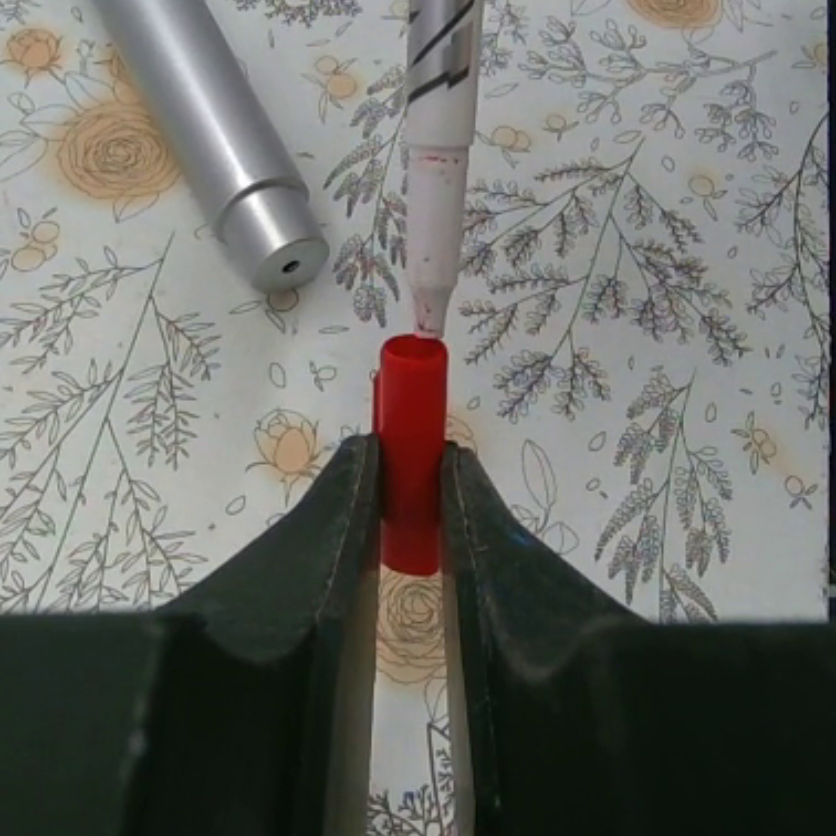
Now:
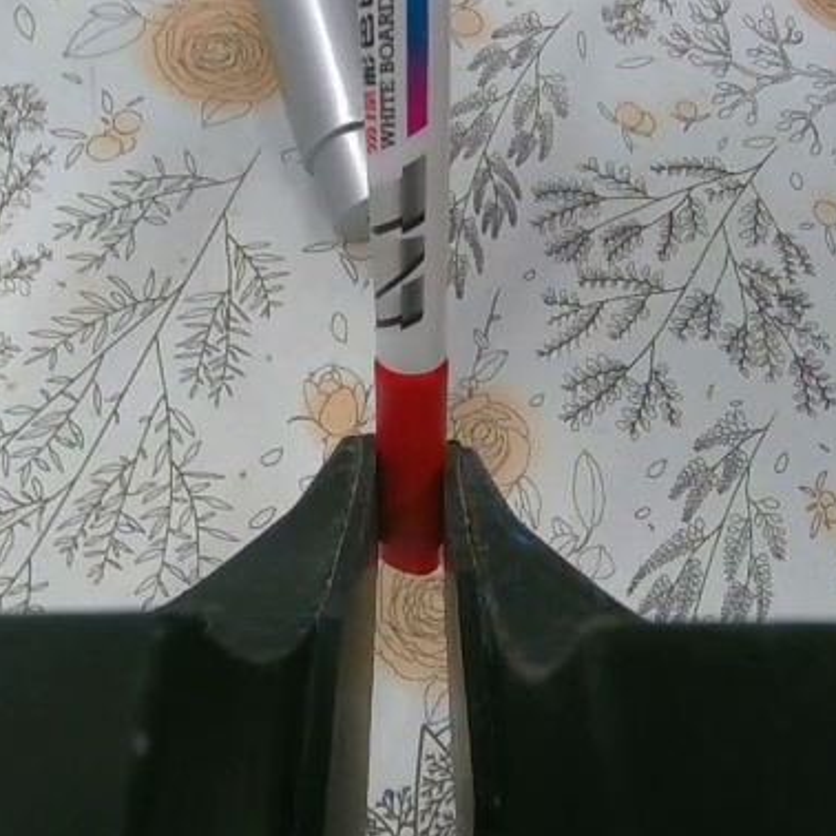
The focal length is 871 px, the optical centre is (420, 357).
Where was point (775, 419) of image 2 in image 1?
[696, 375]
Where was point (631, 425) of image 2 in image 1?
[565, 408]
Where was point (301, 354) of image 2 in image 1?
[247, 406]
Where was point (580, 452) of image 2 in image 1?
[523, 441]
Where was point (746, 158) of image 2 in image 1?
[618, 152]
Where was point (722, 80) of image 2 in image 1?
[582, 91]
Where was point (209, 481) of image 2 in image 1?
[181, 539]
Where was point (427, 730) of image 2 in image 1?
[434, 728]
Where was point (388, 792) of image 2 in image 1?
[407, 794]
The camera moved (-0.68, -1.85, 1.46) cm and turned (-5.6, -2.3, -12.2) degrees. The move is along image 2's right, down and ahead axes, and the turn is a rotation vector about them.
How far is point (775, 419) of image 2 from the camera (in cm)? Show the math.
Match in image 1: (696, 375)
Lens distortion: small
With the camera's turn undone = (696, 375) rotated by (5.6, 2.3, 12.2) degrees = (733, 353)
Parallax in y = 353 - 419 = -66 px
Pixels from centre = 353 - 357 = -4 px
Depth = (focal length · move down - pixels from centre · move ahead) / parallax = (871 · (-1.85) - (-4) · 1.46) / (-66) = (-1611.35 - (-5.84)) / (-66) = -1605.51 / (-66) = 24.3 cm
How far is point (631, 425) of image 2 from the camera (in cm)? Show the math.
Match in image 1: (565, 408)
Lens distortion: small
With the camera's turn undone = (565, 408) rotated by (5.6, 2.3, 12.2) degrees = (595, 357)
Parallax in y = 357 - 425 = -68 px
Pixels from centre = 357 - 357 = 0 px
Depth = (focal length · move down - pixels from centre · move ahead) / parallax = (871 · (-1.85) - 0 · 1.46) / (-68) = (-1611.35 - 0) / (-68) = -1611.35 / (-68) = 23.7 cm
